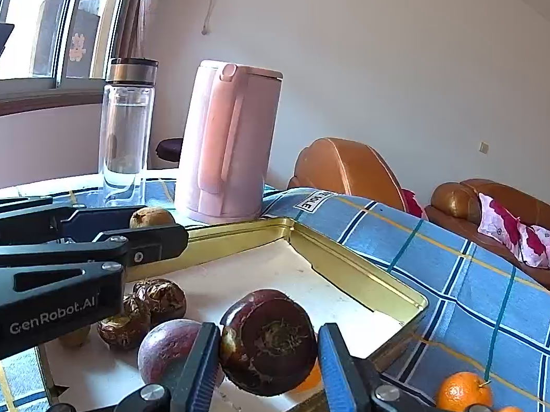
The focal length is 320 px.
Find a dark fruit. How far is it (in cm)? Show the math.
Location: (270, 345)
Endpoints: (268, 289), (268, 395)
Size in pixels = 395 - 289 = 106 px
Physical size ~ 4.0 cm
Distance = focal length * physical size / size in pixels = 320 * 4.0 / 106 = 12.1 cm
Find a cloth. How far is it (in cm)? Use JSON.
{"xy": [524, 331], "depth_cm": 27.3}
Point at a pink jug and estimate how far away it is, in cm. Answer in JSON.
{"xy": [226, 143], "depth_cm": 35.4}
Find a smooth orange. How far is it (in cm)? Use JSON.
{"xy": [463, 389], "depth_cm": 18.3}
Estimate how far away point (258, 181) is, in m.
0.459
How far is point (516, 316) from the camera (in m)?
0.287
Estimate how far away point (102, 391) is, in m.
0.165
